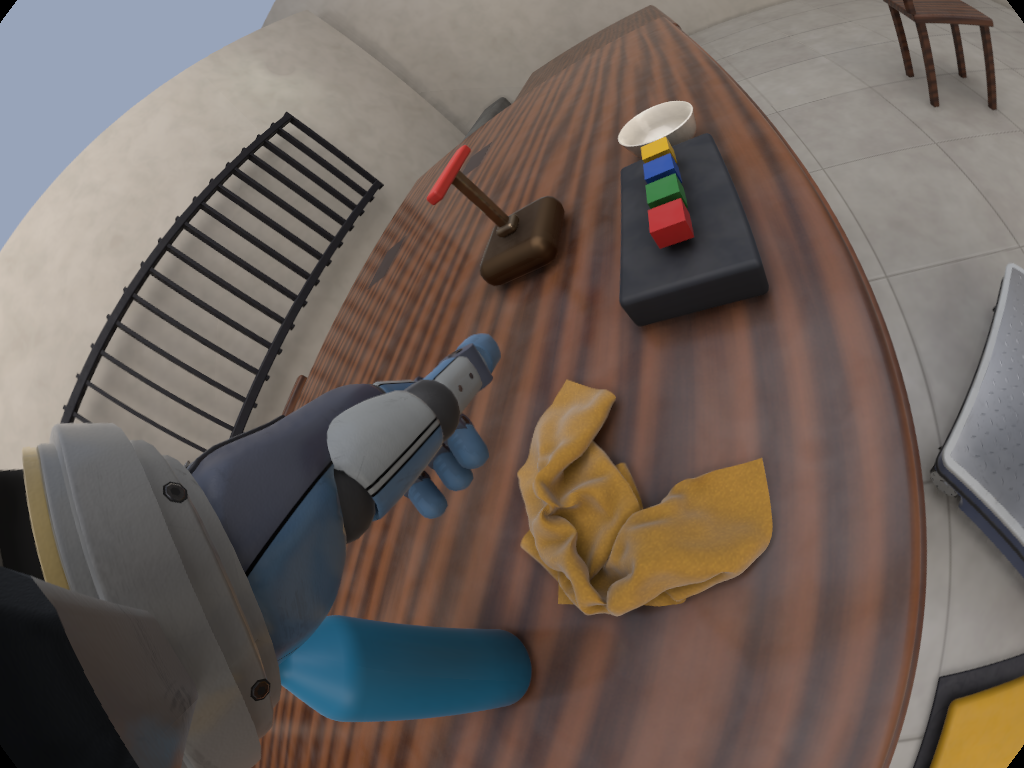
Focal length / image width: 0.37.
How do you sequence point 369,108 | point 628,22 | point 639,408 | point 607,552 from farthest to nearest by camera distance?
point 369,108, point 628,22, point 639,408, point 607,552

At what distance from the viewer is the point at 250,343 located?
77.22 inches

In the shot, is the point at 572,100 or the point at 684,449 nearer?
the point at 684,449

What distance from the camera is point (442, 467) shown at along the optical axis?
0.162 metres

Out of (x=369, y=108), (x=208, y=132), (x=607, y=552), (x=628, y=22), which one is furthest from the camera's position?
(x=369, y=108)

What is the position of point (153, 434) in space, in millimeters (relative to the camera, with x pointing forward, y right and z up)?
(1420, -2002, -282)

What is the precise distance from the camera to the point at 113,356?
1.266 m

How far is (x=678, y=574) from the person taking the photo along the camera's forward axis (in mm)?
169

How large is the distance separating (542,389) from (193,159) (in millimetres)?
3040

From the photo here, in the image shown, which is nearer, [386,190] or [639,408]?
[639,408]

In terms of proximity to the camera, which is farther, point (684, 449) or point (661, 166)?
point (661, 166)

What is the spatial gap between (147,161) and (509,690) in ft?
10.559

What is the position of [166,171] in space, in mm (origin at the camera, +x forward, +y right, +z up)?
(1487, -2335, 1436)

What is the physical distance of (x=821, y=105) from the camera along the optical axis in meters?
1.018

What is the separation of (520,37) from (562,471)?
14.541 ft

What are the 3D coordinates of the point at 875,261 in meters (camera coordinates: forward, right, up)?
(0.720, 1.099, 0.370)

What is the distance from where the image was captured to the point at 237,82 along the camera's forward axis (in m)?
1.815

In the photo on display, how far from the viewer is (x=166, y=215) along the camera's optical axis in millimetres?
1525

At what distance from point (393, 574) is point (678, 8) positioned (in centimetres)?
452.9

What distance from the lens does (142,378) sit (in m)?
1.296

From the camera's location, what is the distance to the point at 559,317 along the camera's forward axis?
1.281ft

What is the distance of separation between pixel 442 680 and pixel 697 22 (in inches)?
180.36

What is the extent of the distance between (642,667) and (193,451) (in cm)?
238.0
